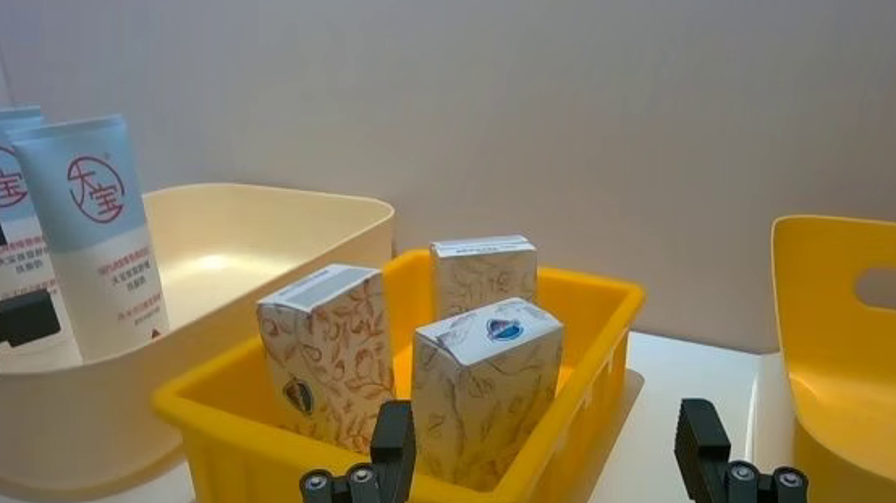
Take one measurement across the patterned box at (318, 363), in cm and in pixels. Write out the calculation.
Actual span ≈ 6.5 cm
Opposite edges: (271, 371), (389, 353)
Span in the image = sqrt((389 - 271)^2 + (371 - 353)^2) = 119 px
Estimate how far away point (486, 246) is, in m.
0.388
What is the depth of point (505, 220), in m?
0.540
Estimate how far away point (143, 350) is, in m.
0.316
